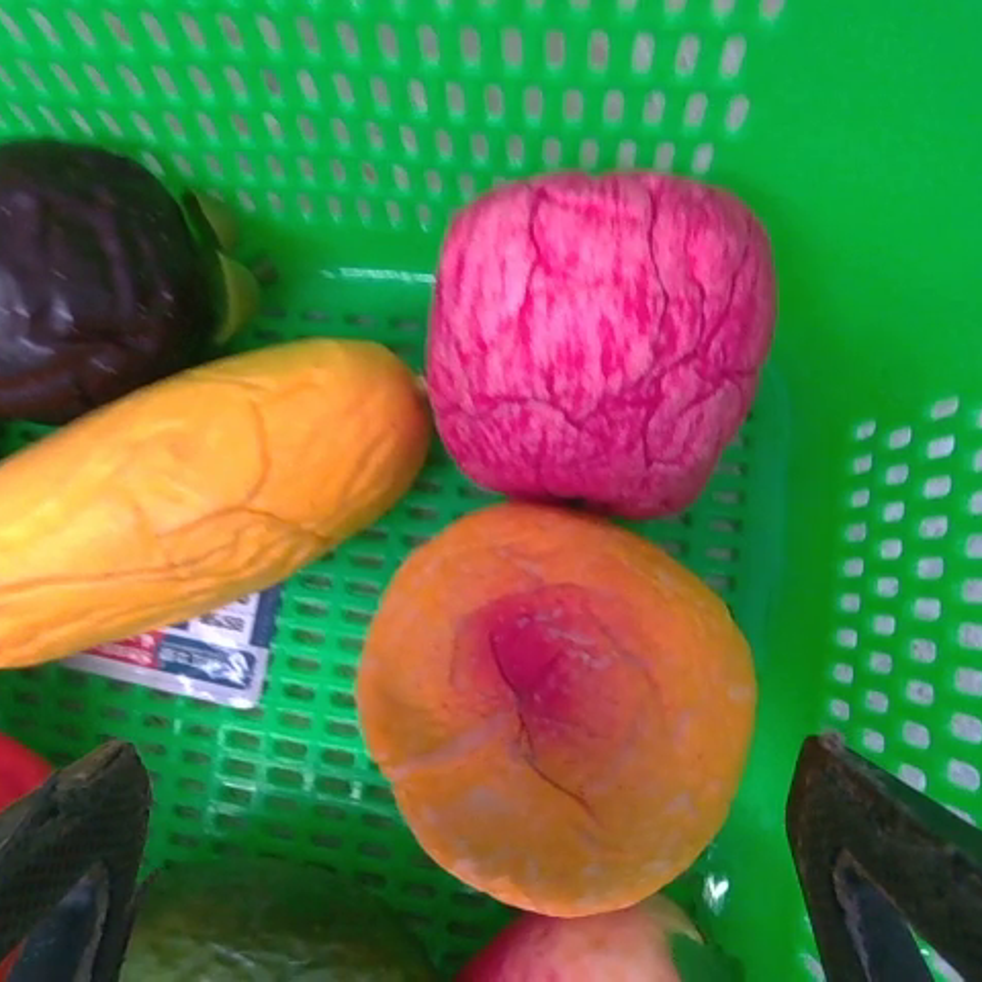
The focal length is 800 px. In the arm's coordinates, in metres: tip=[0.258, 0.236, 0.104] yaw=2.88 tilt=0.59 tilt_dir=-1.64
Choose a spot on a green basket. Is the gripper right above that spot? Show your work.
Green basket: pixel (935, 307)
Spot straight below the gripper: (490, 745)
Gap right in the picture ≈ 0.078 m
Gap up in the picture ≈ 0.073 m
Picture right, in the arm's axes = (cos(yaw), sin(yaw)) = (cos(2.88), sin(2.88)) = (-0.966, 0.259)
Picture up, in the arm's axes = (-sin(yaw), cos(yaw)) = (-0.259, -0.966)
Move = gap right * picture right + gap up * picture up = 0.078 * (-0.966, 0.259) + 0.073 * (-0.259, -0.966) = (-0.094, -0.050) m
New position = tip + move = (0.258, 0.236) + (-0.094, -0.050) = (0.164, 0.186) m
Distance to move = sqrt((-0.094)^2 + (-0.050)^2) = 0.106 m
Lined up (within 0.02 m)? 0.106 >= 0.02, so no
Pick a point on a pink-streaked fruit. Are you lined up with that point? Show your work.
Pink-streaked fruit: pixel (598, 338)
Spot straight below the gripper: (490, 745)
Gap right in the picture ≈ 0.018 m
Gap up in the picture ≈ 0.065 m
Picture right, in the arm's axes = (cos(yaw), sin(yaw)) = (cos(2.88), sin(2.88)) = (-0.966, 0.259)
Picture up, in the arm's axes = (-sin(yaw), cos(yaw)) = (-0.259, -0.966)
Move = gap right * picture right + gap up * picture up = 0.018 * (-0.966, 0.259) + 0.065 * (-0.259, -0.966) = (-0.034, -0.058) m
New position = tip + move = (0.258, 0.236) + (-0.034, -0.058) = (0.224, 0.178) m
Distance to move = sqrt((-0.034)^2 + (-0.058)^2) = 0.067 m
Lined up (within 0.02 m)? 0.067 >= 0.02, so no
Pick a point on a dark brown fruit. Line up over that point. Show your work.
Dark brown fruit: pixel (66, 266)
Spot straight below the gripper: (490, 745)
Gap right in the picture ≈ -0.084 m
Gap up in the picture ≈ 0.086 m
Picture right, in the arm's axes = (cos(yaw), sin(yaw)) = (cos(2.88), sin(2.88)) = (-0.966, 0.259)
Picture up, in the arm's axes = (-sin(yaw), cos(yaw)) = (-0.259, -0.966)
Move = gap right * picture right + gap up * picture up = -0.084 * (-0.966, 0.259) + 0.086 * (-0.259, -0.966) = (0.059, -0.105) m
New position = tip + move = (0.258, 0.236) + (0.059, -0.105) = (0.317, 0.131) m
Distance to move = sqrt(0.059^2 + (-0.105)^2) = 0.120 m
Lined up to begin with (within 0.02 m)? 0.120 >= 0.02, so no
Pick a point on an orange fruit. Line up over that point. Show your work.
Orange fruit: pixel (557, 706)
Spot straight below the gripper: (490, 745)
Gap right in the picture ≈ 0.010 m
Gap up in the picture ≈ 0.006 m
Picture right, in the arm's axes = (cos(yaw), sin(yaw)) = (cos(2.88), sin(2.88)) = (-0.966, 0.259)
Picture up, in the arm's axes = (-sin(yaw), cos(yaw)) = (-0.259, -0.966)
Move = gap right * picture right + gap up * picture up = 0.010 * (-0.966, 0.259) + 0.006 * (-0.259, -0.966) = (-0.011, -0.003) m
New position = tip + move = (0.258, 0.236) + (-0.011, -0.003) = (0.247, 0.233) m
Distance to move = sqrt((-0.011)^2 + (-0.003)^2) = 0.011 m
Lined up to begin with (within 0.02 m)? 0.011 < 0.02, so yes
